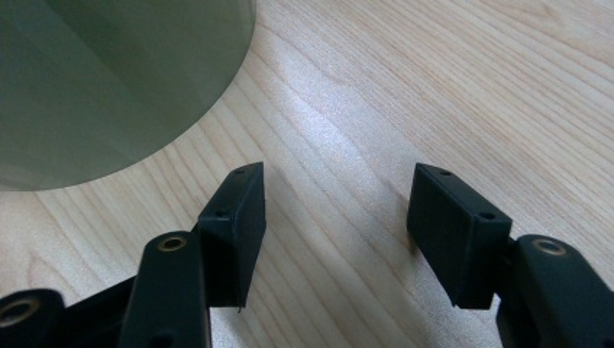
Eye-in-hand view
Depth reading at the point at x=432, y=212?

approx. 8.1 cm

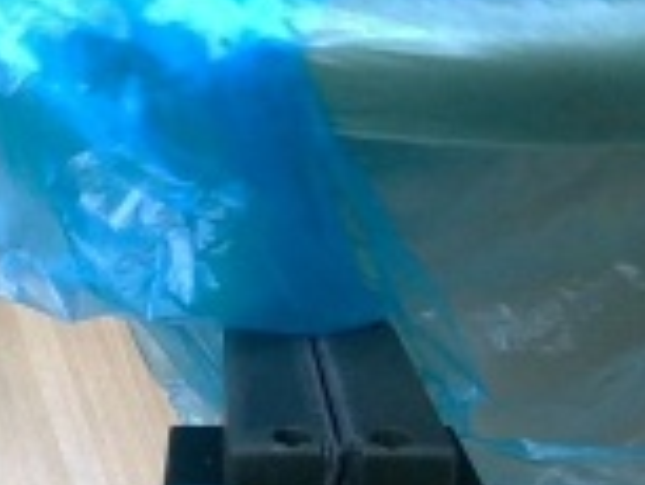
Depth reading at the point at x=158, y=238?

approx. 9.8 cm

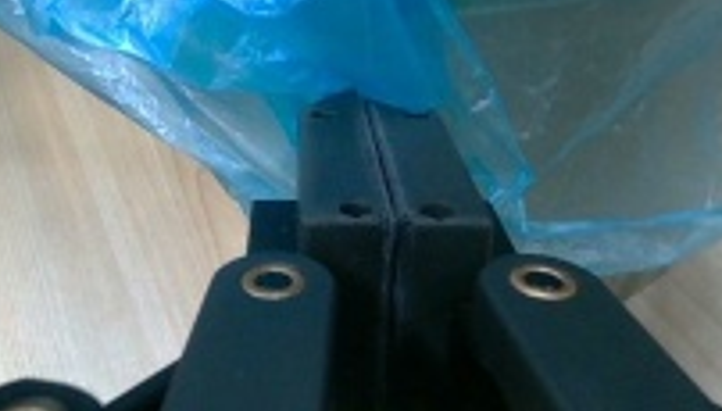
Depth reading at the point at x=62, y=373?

approx. 29.0 cm

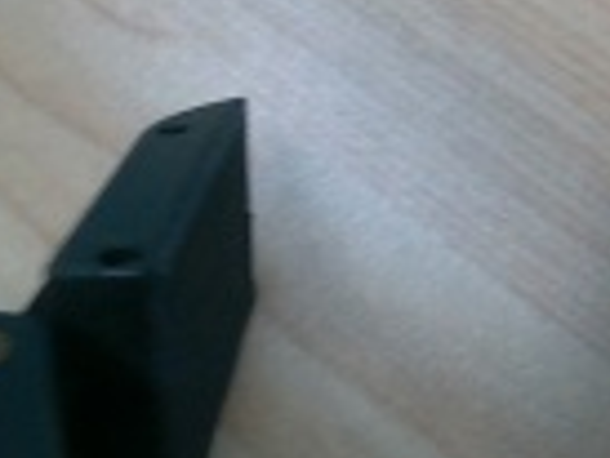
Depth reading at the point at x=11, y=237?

approx. 11.6 cm

